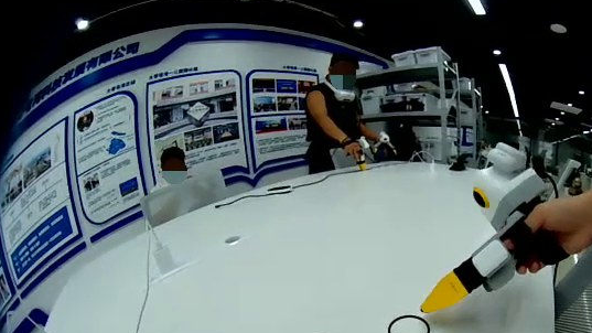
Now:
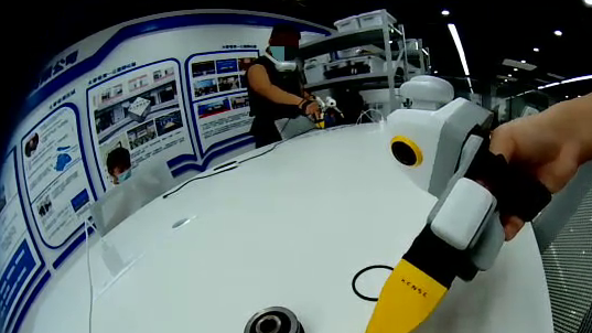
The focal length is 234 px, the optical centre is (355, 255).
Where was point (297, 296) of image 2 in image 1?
[340, 330]
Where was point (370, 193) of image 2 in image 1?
[415, 244]
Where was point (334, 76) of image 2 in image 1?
[390, 110]
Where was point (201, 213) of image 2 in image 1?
[255, 234]
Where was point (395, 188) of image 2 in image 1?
[438, 241]
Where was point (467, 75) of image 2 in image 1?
[517, 117]
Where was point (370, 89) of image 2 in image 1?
[423, 126]
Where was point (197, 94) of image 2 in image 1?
[256, 109]
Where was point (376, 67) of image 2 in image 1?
[430, 105]
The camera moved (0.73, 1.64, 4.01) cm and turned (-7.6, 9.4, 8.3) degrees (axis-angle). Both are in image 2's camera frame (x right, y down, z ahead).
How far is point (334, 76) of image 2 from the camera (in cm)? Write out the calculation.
Same point in image 1: (390, 110)
Lens distortion: too large to triangulate
Depth by eye ≈ 196.2 cm
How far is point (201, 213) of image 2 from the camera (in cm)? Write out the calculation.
Same point in image 1: (255, 234)
Lens distortion: too large to triangulate
Depth by eye ≈ 41.2 cm
